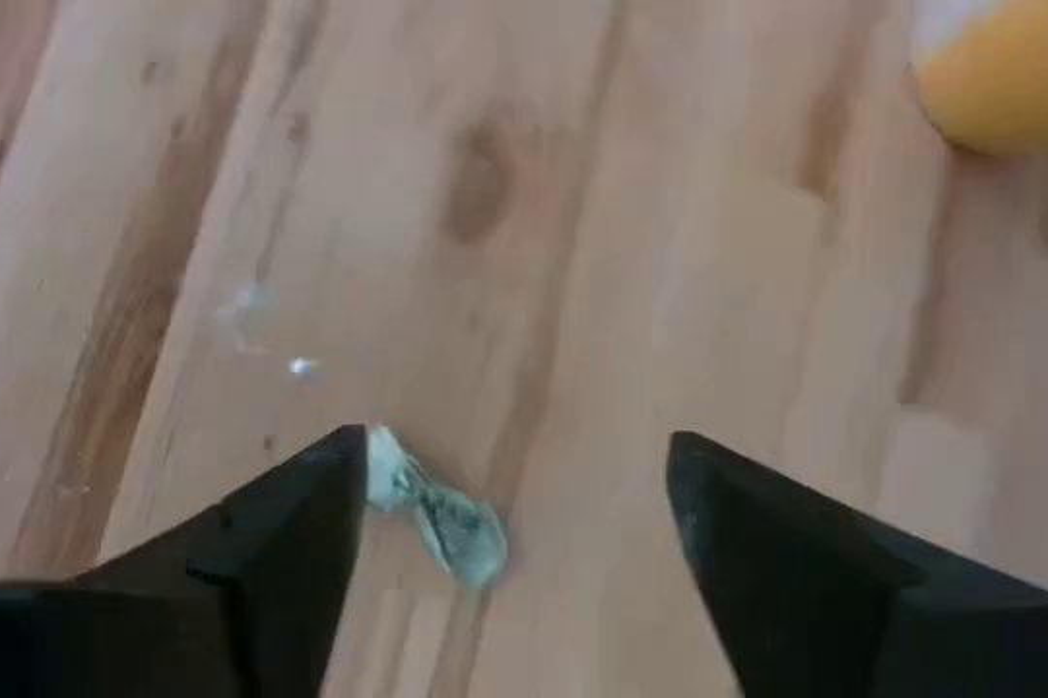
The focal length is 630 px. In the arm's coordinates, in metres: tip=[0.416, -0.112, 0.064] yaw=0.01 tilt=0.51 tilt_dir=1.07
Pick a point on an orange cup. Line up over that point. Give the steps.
Orange cup: pixel (1010, 70)
Going straight down, the gripper lands at: (448, 446)
Offset right in the picture ≈ 0.159 m
Offset up in the picture ≈ 0.108 m
Picture right, in the arm's axes = (cos(yaw), sin(yaw)) = (cos(0.01), sin(0.01)) = (1.000, 0.010)
Picture up, in the arm's axes = (-sin(yaw), cos(yaw)) = (-0.010, 1.000)
Move = offset right × picture right + offset up × picture up = 0.159 × (1.000, 0.010) + 0.108 × (-0.010, 1.000) = (0.158, 0.110) m
New position = tip + move = (0.416, -0.112) + (0.158, 0.110) = (0.574, -0.002) m
Length of the move = √(0.158² + 0.110²) = 0.193 m
Lined up to begin with (within 0.02 m)? 0.193 ≥ 0.02, so no
